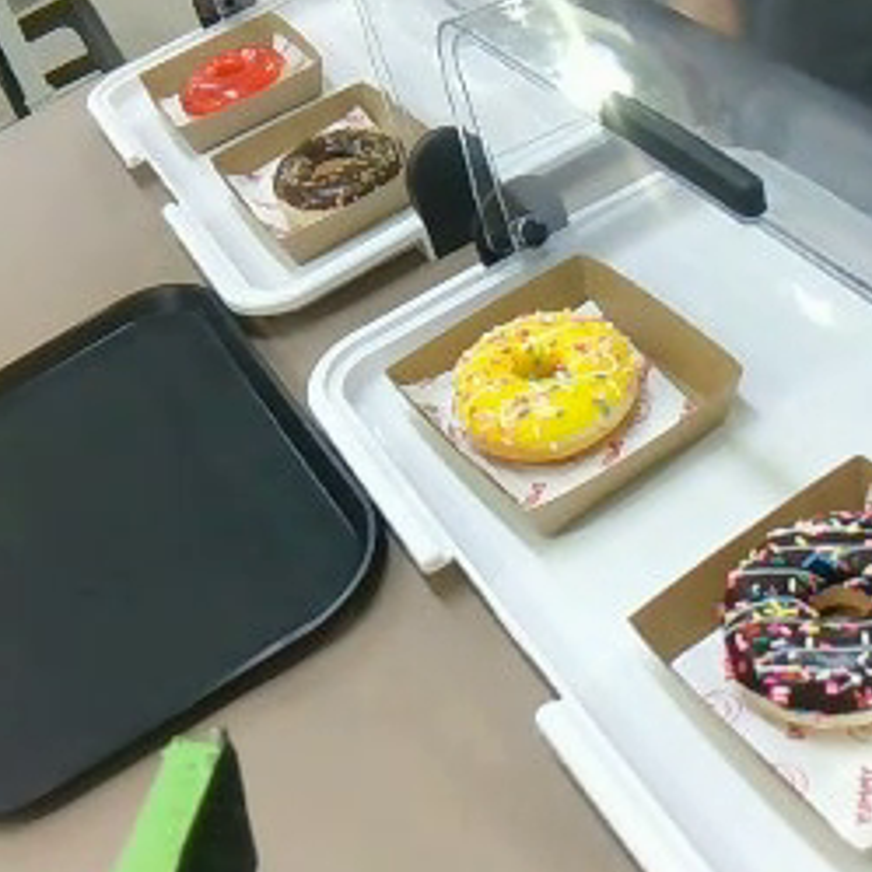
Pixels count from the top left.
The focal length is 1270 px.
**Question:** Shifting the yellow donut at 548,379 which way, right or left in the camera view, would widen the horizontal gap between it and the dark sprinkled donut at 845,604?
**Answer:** left

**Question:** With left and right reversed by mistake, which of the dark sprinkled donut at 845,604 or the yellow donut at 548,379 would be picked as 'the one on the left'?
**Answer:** the dark sprinkled donut

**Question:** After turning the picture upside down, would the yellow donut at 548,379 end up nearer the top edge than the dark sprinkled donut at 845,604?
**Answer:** no

